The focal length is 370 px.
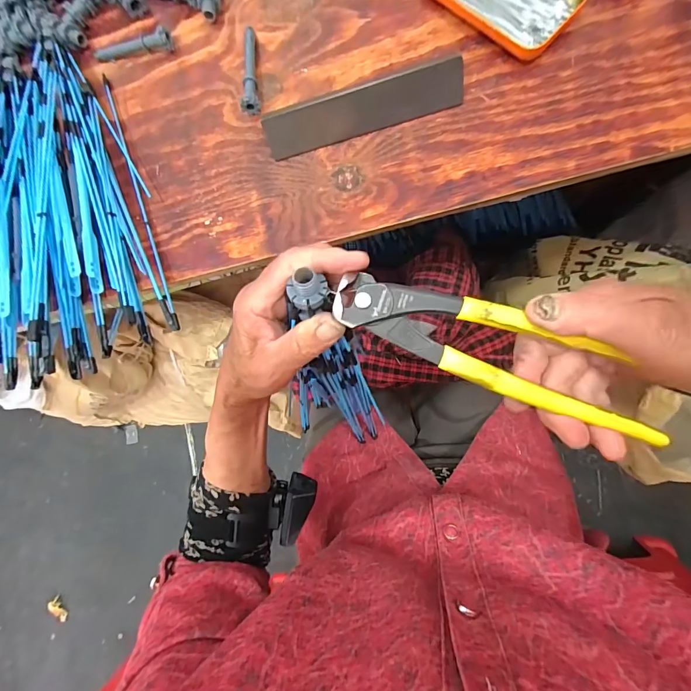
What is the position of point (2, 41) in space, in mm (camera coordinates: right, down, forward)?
(-412, -365, 439)

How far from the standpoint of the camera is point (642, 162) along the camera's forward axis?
0.324 meters

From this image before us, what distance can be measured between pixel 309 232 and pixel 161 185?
0.179m

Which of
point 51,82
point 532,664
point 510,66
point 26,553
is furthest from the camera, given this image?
point 26,553

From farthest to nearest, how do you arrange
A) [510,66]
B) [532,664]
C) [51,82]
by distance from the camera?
[51,82] → [510,66] → [532,664]

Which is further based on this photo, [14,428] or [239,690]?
[14,428]

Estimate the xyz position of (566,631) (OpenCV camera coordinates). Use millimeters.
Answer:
(116, 150, 192)

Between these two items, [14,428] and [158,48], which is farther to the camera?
[14,428]

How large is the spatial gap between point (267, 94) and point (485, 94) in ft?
0.726

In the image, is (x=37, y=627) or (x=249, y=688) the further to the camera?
(x=37, y=627)

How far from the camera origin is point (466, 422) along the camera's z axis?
508 millimetres

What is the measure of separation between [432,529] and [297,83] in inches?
17.77

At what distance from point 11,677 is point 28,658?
0.112m

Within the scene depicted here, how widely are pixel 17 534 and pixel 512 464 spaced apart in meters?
1.650

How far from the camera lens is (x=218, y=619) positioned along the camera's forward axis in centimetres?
25.5

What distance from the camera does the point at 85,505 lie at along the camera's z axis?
1285 millimetres

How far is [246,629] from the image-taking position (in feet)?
0.733

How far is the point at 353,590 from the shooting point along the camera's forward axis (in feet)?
0.822

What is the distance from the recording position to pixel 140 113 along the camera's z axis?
1.358 ft

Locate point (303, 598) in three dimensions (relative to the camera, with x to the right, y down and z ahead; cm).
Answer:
(-2.8, 16.9, 24.5)

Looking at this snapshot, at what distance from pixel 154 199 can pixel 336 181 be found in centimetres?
20.0

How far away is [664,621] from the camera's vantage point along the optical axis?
193mm

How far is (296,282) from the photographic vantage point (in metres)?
0.207
